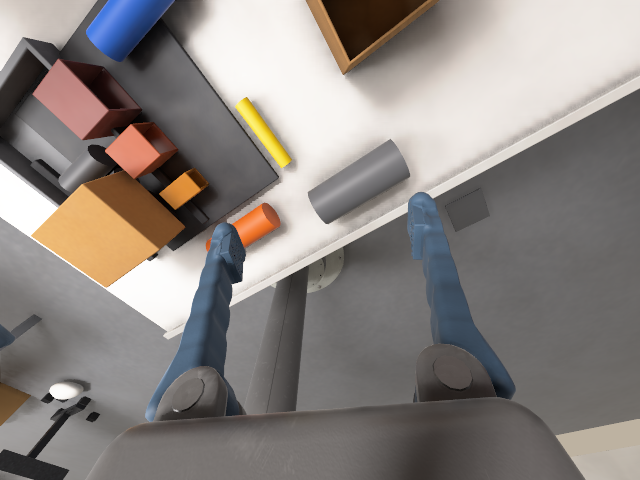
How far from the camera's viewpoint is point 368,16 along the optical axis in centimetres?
28.0

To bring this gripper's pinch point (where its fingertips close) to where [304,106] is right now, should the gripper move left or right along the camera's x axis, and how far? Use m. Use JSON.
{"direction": "left", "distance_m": 0.023}

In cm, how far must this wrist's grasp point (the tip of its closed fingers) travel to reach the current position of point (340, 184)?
17.2

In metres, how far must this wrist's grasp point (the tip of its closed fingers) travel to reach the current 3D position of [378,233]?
1.164

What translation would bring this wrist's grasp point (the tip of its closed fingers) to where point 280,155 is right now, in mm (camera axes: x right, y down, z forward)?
(-60, -115, 168)

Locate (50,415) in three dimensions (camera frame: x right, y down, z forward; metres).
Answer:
(-2.849, 1.855, 2.457)

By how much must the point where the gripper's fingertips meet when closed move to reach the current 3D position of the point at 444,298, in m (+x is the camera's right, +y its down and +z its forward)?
(0.045, 0.032, -0.089)

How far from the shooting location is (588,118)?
0.996 meters

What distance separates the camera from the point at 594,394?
82.06 inches

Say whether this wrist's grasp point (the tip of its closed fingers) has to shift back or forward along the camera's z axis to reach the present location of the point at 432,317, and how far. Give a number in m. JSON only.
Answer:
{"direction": "back", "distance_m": 0.083}

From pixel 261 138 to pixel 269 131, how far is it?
0.050 feet

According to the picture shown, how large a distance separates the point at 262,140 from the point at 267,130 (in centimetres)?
1.6

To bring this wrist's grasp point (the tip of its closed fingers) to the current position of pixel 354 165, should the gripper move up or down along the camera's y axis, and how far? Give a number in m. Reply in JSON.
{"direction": "up", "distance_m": 0.096}

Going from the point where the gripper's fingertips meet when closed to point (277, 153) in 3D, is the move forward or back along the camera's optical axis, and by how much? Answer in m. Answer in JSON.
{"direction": "forward", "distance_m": 0.166}

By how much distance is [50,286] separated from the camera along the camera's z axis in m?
1.533

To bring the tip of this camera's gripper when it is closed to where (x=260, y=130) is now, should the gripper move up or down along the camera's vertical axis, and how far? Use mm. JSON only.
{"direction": "up", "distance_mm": 144}

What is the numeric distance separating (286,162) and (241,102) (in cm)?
9.5

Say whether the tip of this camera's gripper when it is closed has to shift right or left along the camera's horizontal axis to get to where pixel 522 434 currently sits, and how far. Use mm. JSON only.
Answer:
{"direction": "right", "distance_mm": 36}

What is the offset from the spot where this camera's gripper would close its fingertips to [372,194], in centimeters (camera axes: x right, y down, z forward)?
(7.5, -5.5, 16.0)

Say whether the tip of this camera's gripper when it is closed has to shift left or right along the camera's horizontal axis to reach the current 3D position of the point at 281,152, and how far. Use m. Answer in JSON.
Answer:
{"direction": "left", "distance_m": 0.058}
